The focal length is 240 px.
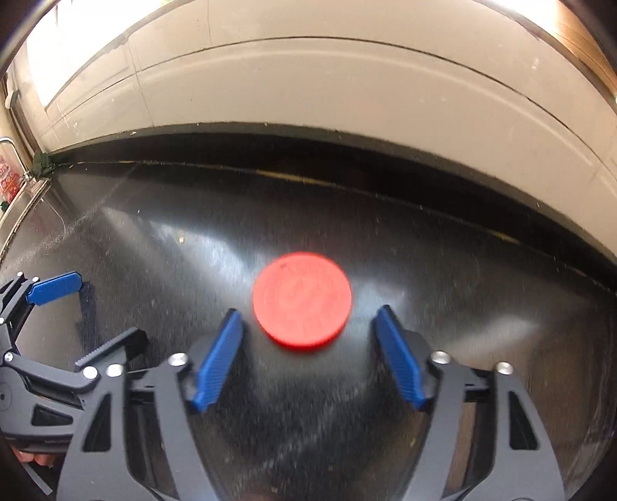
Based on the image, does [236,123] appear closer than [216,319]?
No

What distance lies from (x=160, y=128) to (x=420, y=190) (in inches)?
10.39

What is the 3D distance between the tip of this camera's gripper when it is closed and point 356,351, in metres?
0.031

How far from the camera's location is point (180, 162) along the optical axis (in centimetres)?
21.1

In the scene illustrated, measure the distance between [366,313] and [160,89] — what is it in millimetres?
267

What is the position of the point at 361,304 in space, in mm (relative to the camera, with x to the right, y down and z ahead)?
(29, 30, 130)

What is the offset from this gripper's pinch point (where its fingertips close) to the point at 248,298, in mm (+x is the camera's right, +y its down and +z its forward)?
(-37, -10, 3)

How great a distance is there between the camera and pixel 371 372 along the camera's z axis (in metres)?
0.108

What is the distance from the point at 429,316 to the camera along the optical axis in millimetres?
124

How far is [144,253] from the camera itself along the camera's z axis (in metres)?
0.150

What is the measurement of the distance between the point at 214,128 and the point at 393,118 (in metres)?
0.147

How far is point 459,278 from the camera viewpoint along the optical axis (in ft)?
0.451

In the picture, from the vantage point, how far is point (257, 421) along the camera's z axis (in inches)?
3.69

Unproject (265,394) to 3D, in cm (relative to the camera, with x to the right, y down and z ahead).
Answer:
(-2.2, 7.2, 10.3)

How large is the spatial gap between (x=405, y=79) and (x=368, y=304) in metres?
0.144

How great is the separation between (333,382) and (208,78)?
0.235 metres

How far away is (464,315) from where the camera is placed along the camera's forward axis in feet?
0.402

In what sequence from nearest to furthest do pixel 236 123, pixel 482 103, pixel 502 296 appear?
pixel 482 103
pixel 502 296
pixel 236 123

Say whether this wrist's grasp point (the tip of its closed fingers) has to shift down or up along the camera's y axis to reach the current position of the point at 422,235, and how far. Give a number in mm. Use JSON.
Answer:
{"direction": "up", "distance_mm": 48}

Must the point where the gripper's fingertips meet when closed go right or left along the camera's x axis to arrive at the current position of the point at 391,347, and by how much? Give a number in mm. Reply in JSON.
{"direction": "right", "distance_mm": 35}

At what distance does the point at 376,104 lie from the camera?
0.135 metres

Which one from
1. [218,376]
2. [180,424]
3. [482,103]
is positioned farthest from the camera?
[482,103]

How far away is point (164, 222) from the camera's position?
0.549ft

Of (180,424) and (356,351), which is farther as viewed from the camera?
(356,351)

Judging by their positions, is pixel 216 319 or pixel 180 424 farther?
pixel 216 319

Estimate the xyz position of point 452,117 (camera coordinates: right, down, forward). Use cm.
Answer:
(9.6, -9.1, 12.0)

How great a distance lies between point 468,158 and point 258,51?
0.172 m
